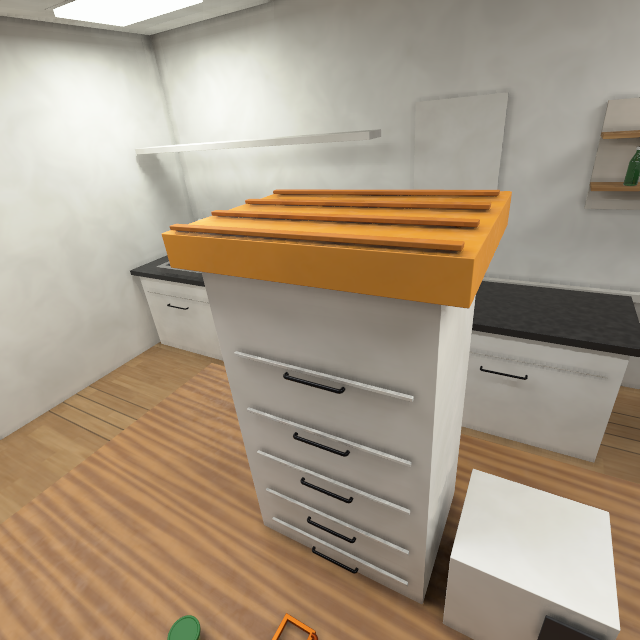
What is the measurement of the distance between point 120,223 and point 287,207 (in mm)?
3460

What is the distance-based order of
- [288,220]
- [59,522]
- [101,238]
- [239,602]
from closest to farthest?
[288,220]
[239,602]
[59,522]
[101,238]

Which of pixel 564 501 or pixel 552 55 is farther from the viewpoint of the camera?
pixel 552 55

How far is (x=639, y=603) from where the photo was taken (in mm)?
1034

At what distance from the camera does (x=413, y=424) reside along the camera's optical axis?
0.792 meters

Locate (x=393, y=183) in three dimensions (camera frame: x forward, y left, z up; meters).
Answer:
(3.256, -0.619, 1.150)

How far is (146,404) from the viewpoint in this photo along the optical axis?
343.9cm

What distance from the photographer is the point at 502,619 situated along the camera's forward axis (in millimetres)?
903

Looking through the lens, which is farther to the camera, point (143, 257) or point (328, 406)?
point (143, 257)

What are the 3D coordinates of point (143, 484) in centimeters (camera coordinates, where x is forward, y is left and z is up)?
(153.3, 70.0, -65.3)

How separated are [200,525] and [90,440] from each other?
2.259m

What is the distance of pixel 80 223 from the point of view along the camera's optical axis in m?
3.471

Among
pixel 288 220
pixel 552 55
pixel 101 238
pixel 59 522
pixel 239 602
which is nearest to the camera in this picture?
pixel 288 220

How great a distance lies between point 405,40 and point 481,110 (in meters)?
0.744

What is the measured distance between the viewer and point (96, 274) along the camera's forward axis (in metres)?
3.671

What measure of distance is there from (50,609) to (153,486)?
0.448 metres

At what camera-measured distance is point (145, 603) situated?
1145 mm

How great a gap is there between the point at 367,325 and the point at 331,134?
7.901ft

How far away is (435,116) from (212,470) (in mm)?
2791

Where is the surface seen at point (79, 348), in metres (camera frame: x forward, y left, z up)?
(3.642, 2.266, -0.269)

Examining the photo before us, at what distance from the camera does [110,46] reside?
3455 millimetres

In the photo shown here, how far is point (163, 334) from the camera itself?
14.069 ft

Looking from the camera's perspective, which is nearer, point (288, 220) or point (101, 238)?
point (288, 220)
